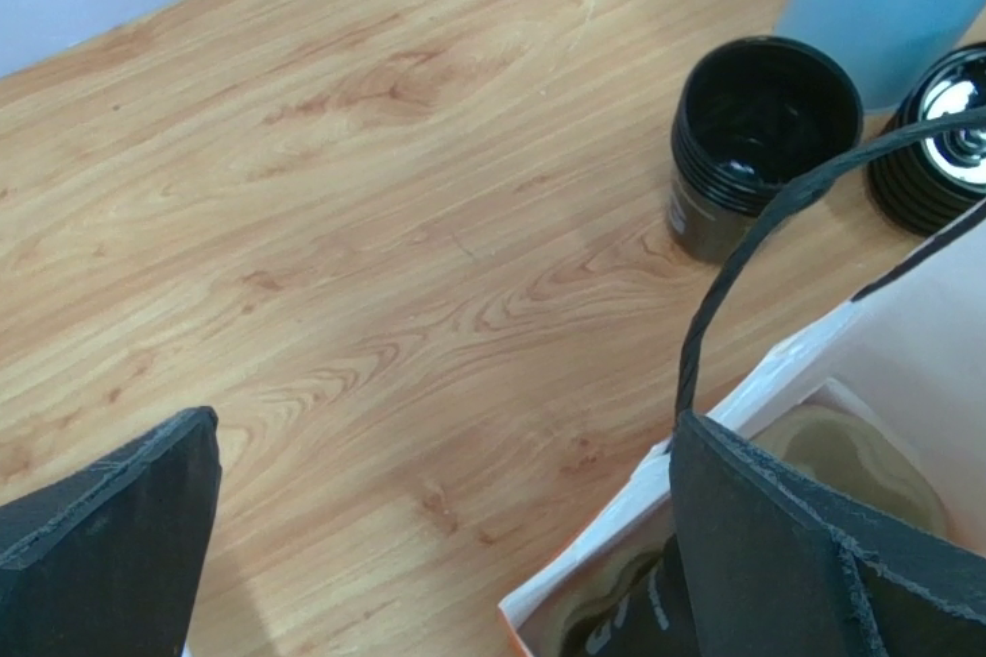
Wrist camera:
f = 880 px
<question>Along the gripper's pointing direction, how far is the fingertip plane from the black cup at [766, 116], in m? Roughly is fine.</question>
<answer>0.33 meters forward.</answer>
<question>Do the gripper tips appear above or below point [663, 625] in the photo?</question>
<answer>In the photo, the gripper tips are above point [663, 625].</answer>
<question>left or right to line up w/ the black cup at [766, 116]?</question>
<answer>From what I can see, right.</answer>
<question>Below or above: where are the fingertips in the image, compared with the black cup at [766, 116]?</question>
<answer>The fingertips appear below the black cup at [766, 116] in the image.</answer>
